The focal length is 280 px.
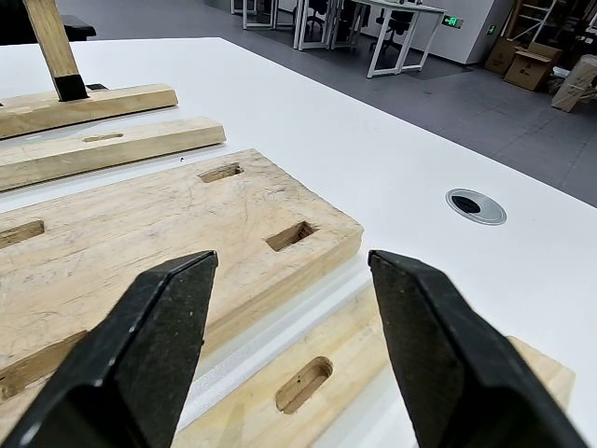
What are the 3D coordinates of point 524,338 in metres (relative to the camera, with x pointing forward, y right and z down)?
(0.183, 0.148, 0.062)

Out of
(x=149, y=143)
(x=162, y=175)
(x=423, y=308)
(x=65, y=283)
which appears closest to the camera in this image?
(x=423, y=308)

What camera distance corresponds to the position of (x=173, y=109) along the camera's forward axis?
367mm

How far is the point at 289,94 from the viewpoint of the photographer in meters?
0.46

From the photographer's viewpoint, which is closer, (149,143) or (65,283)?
(65,283)

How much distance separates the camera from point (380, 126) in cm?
40.5

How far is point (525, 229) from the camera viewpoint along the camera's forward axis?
0.27m

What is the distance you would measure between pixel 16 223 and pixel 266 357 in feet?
0.54

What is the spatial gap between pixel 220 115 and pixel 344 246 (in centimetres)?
27.9

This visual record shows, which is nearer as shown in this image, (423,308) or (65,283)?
(423,308)

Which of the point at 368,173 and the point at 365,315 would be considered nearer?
the point at 365,315

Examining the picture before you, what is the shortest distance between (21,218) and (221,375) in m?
0.15

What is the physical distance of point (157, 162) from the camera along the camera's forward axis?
0.27 m

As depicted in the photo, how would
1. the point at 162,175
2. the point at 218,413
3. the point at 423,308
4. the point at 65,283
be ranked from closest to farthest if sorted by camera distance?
the point at 423,308
the point at 218,413
the point at 65,283
the point at 162,175

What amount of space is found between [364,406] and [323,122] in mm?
352

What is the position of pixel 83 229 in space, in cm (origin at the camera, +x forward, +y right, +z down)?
(16.7, -12.5, -0.7)

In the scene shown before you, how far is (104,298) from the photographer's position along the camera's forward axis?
0.447 feet

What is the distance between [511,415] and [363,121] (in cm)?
42.3

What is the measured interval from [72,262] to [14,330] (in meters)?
0.04

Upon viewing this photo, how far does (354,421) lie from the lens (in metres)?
0.14

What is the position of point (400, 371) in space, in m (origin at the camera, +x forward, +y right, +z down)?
(0.078, 0.029, 0.036)

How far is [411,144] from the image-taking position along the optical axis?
1.232 feet

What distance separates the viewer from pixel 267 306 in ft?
0.54
